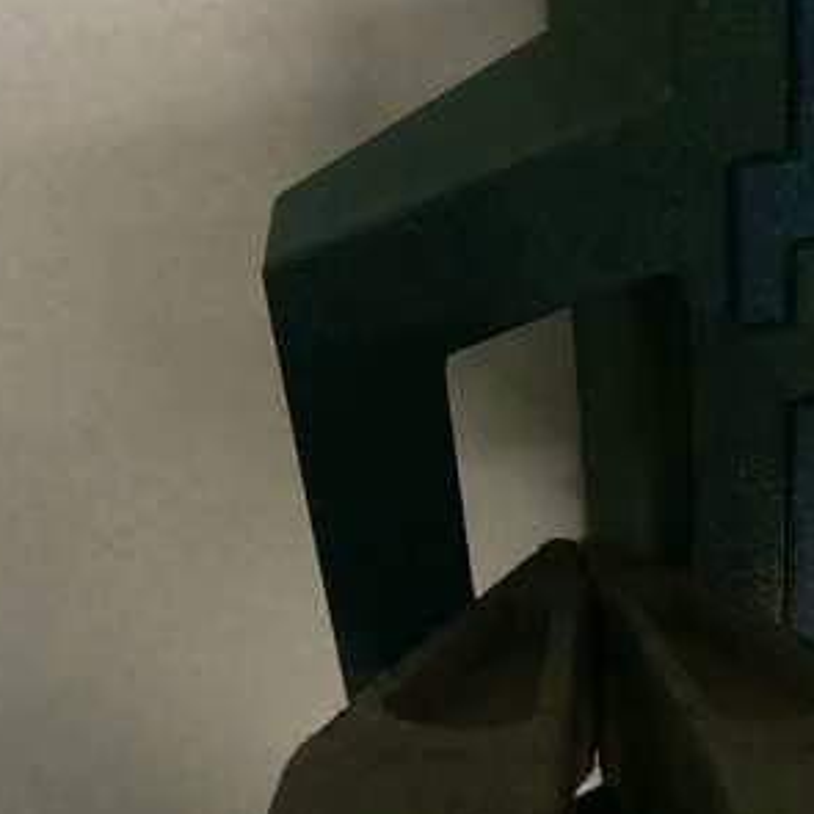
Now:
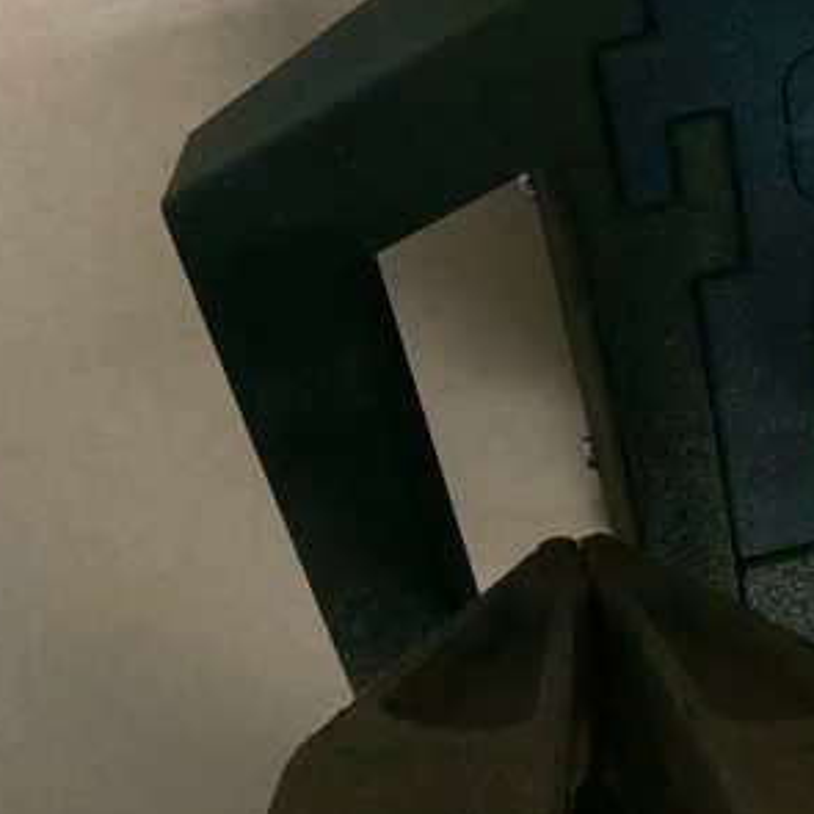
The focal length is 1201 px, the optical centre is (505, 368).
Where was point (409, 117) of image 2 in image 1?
[534, 207]
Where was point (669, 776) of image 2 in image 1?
on the gripper
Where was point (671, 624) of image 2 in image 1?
on the gripper
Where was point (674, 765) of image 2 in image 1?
on the gripper
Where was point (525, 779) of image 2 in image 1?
on the gripper
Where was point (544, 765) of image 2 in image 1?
on the gripper
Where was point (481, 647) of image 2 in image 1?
on the gripper
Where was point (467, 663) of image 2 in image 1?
on the gripper
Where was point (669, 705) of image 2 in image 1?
on the gripper
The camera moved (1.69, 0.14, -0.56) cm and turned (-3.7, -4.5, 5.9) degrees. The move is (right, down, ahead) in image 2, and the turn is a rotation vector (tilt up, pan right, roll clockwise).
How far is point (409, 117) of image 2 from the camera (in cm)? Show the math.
In image 1: (534, 207)
Lens distortion: small
Corrected for the turn = (534, 207) rotated by (3.7, 4.5, -5.9) degrees = (608, 119)
Disparity in x = 608 - 409 = 199 px
Pixels from centre = 608 - 505 = 103 px
Depth = (focal length * move right - pixels from centre * move ahead) / disparity = (1201 * 1.69 - 103 * (-0.56)) / 199 = (2029.69 - (-57.68)) / 199 = 2087.37 / 199 = 10.5 cm
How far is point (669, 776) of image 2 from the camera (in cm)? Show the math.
In image 1: it moves with the camera, so can't triangulate
Depth by eye: about 9.9 cm
